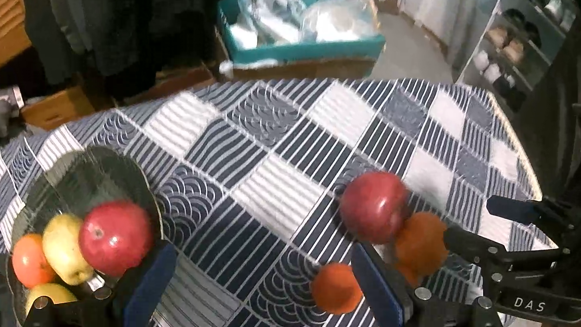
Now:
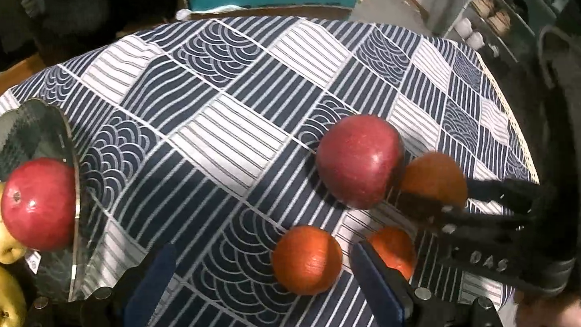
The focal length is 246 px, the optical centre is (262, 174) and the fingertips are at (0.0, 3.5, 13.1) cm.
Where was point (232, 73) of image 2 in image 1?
[278, 135]
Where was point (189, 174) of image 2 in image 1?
[247, 222]
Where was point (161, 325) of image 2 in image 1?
out of view
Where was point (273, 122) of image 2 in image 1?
[313, 178]
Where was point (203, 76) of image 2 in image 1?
[254, 138]
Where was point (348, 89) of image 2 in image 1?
[373, 146]
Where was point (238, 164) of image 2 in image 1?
[285, 214]
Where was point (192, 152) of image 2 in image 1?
[250, 204]
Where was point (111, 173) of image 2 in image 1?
[181, 218]
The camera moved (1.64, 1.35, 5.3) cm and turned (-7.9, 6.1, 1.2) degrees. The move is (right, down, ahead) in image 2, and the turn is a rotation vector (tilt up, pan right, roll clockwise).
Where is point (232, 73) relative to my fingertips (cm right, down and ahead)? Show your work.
Match in image 1: (278, 135)
Lens distortion: too large to triangulate
Depth by eye ≈ 22.2 cm
Right of the camera ≈ -2.9 cm
Down from the camera ≈ -9.8 cm
Offset = (right, down, depth) - fingertips = (-2.9, -9.8, 22.2) - (0.0, 3.5, 13.1) = (-2.9, -13.3, 9.1) cm
Would closing now pinch that exact spot? no
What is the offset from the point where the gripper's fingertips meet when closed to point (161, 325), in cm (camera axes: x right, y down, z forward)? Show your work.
Match in image 1: out of view, so can't triangulate
Depth by eye ≈ 12.6 cm
Right of the camera ≈ -6.4 cm
Down from the camera ≈ 9.6 cm
Offset = (right, down, depth) - fingertips = (-6.4, 9.6, 12.6) - (0.0, 3.5, 13.1) = (-6.4, 6.1, -0.5) cm
Would closing now pinch that exact spot? no
